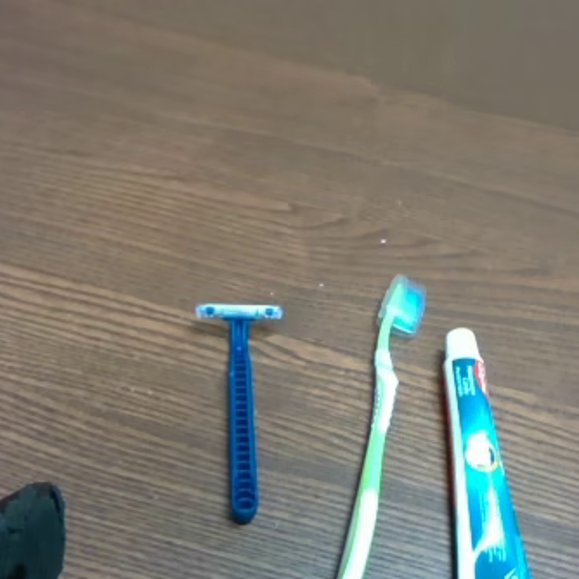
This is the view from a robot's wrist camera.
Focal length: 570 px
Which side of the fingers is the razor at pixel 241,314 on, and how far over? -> 5.3 cm to the left
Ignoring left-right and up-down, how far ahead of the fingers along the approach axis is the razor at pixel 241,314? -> approximately 19.1 cm
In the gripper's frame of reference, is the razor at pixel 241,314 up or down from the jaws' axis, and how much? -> 5.7 cm down
